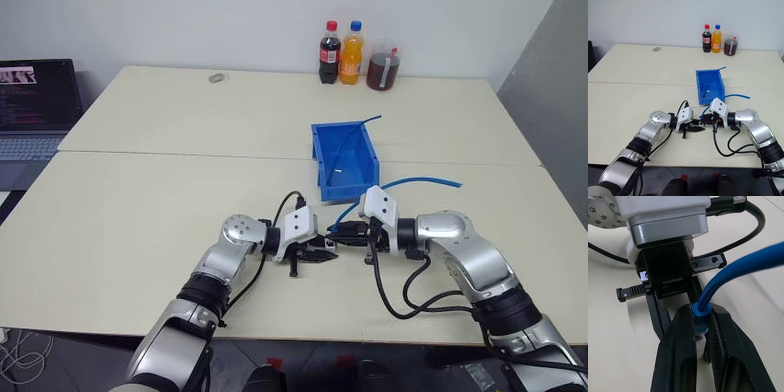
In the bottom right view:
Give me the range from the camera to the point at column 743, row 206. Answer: Roughly 108 mm
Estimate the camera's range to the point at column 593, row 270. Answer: Roughly 209 mm
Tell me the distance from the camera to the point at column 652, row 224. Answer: Roughly 80 mm
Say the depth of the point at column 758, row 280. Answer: Roughly 213 mm
